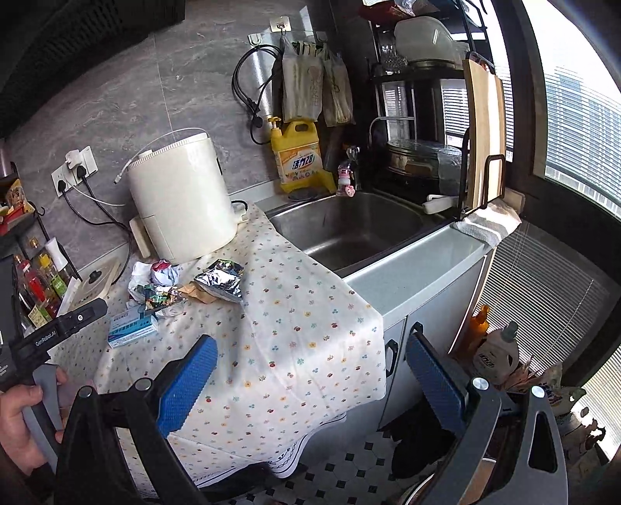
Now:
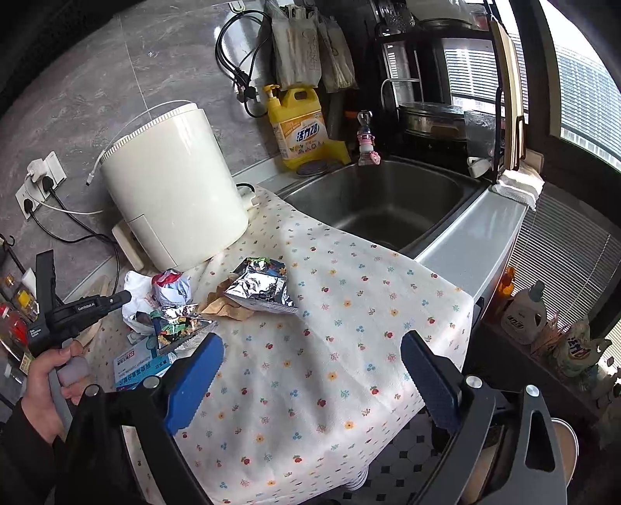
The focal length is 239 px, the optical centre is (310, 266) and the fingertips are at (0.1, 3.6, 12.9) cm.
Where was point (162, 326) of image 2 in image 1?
[151, 295]
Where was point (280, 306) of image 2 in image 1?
[230, 296]
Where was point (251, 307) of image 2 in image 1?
[211, 293]
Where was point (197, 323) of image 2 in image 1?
[174, 298]
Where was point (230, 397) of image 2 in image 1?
[182, 351]
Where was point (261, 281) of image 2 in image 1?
[222, 276]
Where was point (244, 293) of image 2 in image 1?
[208, 282]
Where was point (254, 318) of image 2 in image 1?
[215, 303]
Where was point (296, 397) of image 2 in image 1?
[222, 357]
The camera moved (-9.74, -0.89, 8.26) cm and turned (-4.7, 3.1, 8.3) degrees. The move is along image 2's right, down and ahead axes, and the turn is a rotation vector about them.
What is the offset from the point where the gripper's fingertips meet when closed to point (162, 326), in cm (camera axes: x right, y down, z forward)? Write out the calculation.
In image 1: (151, 295)
Lens distortion: too large to triangulate
Depth ≈ 22.2 cm
Right of the camera ≈ -16.3 cm
Down from the camera ≈ 6.6 cm
Offset = (right, down, depth) - fingertips = (-16.3, 6.6, 22.2) - (0.1, 3.6, 12.9) = (-16.4, 3.0, 9.3) cm
Would the fingertips close on that exact spot? no
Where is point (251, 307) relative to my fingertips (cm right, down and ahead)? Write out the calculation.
In image 1: (211, 293)
Lens distortion: too large to triangulate
Depth ≈ 24.6 cm
Right of the camera ≈ -6.3 cm
Down from the camera ≈ 4.3 cm
Offset = (right, down, depth) - fingertips = (-6.3, 4.3, 24.6) - (0.1, 3.6, 12.9) = (-6.4, 0.7, 11.7) cm
Would the fingertips close on that exact spot? no
